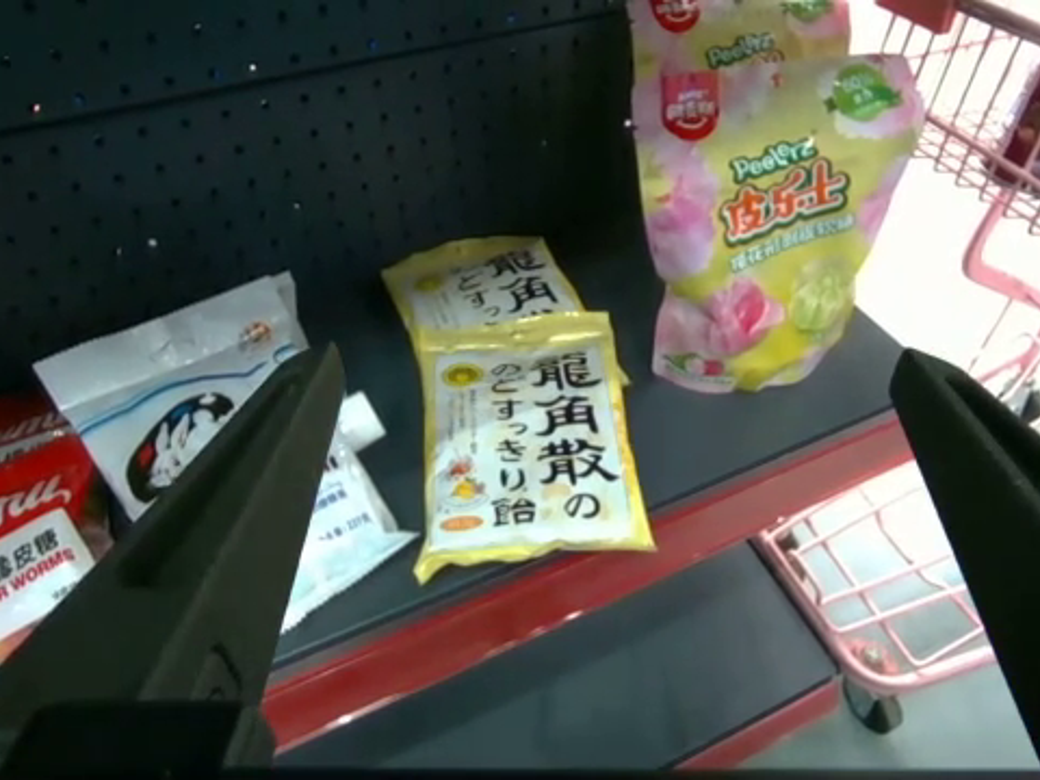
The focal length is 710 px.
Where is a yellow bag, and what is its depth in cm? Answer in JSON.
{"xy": [534, 495], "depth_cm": 40.6}
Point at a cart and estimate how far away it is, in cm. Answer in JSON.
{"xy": [889, 629], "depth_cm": 80.3}
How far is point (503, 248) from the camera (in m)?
0.577
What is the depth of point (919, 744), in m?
0.830
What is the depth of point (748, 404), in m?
0.488
